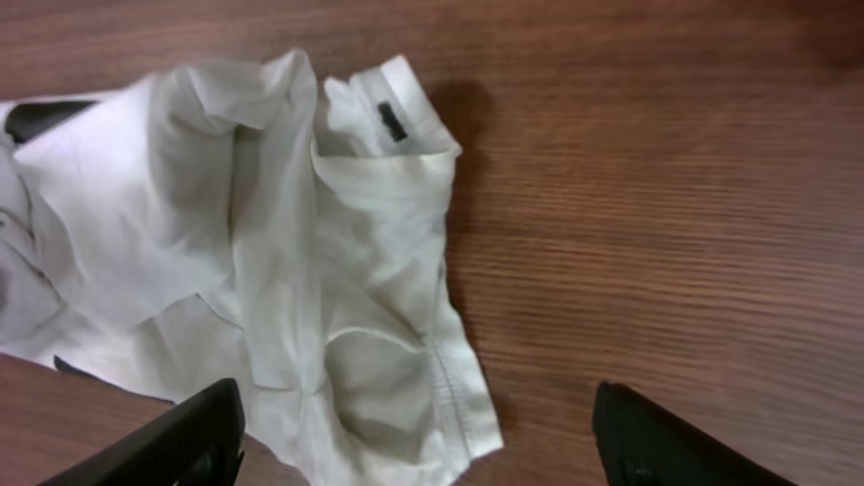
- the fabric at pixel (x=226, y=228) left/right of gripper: Left
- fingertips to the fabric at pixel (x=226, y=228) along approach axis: 0.080 meters
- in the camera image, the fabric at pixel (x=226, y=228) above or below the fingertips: Above
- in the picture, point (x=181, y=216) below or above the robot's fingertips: Above
